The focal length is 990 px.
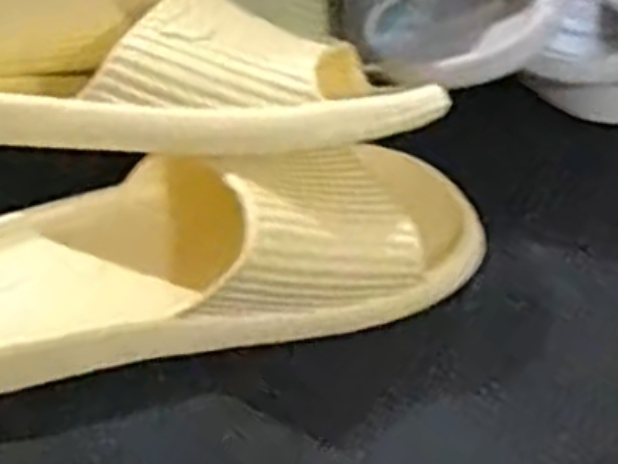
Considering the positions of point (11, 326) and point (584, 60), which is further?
point (584, 60)

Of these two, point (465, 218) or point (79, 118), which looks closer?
point (79, 118)

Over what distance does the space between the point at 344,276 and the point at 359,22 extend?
150 millimetres

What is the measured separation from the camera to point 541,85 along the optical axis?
0.504 meters

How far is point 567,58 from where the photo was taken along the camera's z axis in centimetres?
49.4

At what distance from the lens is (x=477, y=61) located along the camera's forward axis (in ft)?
1.486

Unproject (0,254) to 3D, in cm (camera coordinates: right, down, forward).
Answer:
(-13.5, 1.0, 43.2)

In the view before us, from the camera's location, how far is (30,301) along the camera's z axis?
1.359 ft

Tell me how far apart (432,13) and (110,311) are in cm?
22.5

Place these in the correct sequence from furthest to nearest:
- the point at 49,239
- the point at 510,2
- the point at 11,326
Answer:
the point at 510,2 > the point at 49,239 > the point at 11,326

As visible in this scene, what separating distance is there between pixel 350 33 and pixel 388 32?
0.019m

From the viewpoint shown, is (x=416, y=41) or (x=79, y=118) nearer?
(x=79, y=118)

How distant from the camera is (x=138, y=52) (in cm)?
41.2

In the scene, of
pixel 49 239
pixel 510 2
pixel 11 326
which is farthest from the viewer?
pixel 510 2

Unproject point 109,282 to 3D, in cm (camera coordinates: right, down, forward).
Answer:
(-8.6, 2.2, 42.4)

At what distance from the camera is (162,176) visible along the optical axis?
457 mm

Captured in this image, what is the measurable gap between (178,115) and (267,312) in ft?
0.296

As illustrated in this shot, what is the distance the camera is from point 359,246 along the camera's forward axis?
0.411 metres

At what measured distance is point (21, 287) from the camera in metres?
0.420

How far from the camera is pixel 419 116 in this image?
1.378ft

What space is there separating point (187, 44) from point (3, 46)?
133mm

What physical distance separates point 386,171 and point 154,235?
0.110 meters

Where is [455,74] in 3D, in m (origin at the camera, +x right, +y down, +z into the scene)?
(0.067, -0.072, 0.452)
